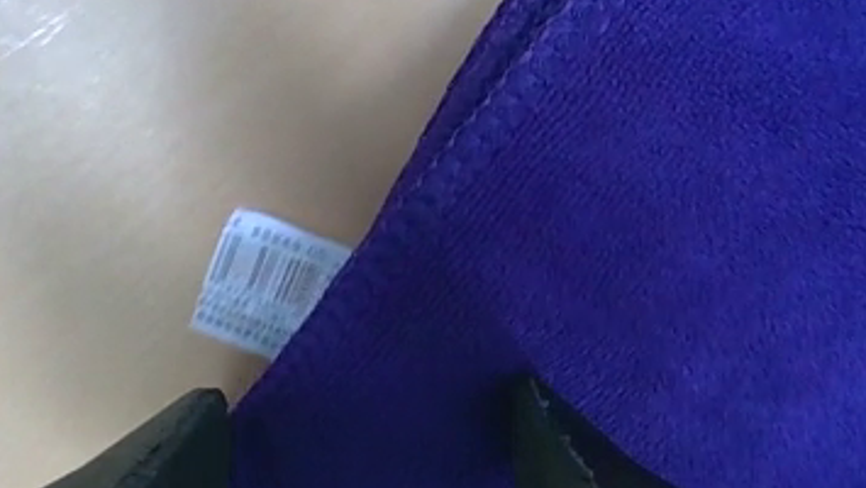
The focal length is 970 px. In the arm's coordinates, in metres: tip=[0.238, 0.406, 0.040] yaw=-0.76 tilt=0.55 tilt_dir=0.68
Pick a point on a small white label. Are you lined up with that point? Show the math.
Small white label: at (269, 274)
Going straight down, the gripper lands at: (368, 402)
Gap right in the image ≈ -0.014 m
Gap up in the image ≈ 0.018 m
Image right, in the arm's axes = (cos(yaw), sin(yaw)) = (cos(-0.76), sin(-0.76)) = (0.725, -0.689)
Image up, in the arm's axes = (-sin(yaw), cos(yaw)) = (0.689, 0.725)
Move = gap right × image right + gap up × image up = -0.014 × (0.725, -0.689) + 0.018 × (0.689, 0.725) = (0.002, 0.023) m
Target = tip + move = (0.238, 0.406) + (0.002, 0.023) = (0.240, 0.429) m
Distance to move = √(0.002² + 0.023²) = 0.023 m
Lined up (within 0.02 m)? 0.023 ≥ 0.02, so no
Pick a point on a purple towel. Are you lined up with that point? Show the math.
Purple towel: at (796, 167)
Going straight down, the gripper lands at: (368, 402)
Gap right in the image ≈ 0.063 m
Gap up in the image ≈ 0.037 m
Image right, in the arm's axes = (cos(yaw), sin(yaw)) = (cos(-0.76), sin(-0.76)) = (0.725, -0.689)
Image up, in the arm's axes = (-sin(yaw), cos(yaw)) = (0.689, 0.725)
Move = gap right × image right + gap up × image up = 0.063 × (0.725, -0.689) + 0.037 × (0.689, 0.725) = (0.071, -0.017) m
Target = tip + move = (0.238, 0.406) + (0.071, -0.017) = (0.309, 0.389) m
Distance to move = √(0.071² + (-0.017)²) = 0.073 m
Lined up (within 0.02 m)? 0.073 ≥ 0.02, so no
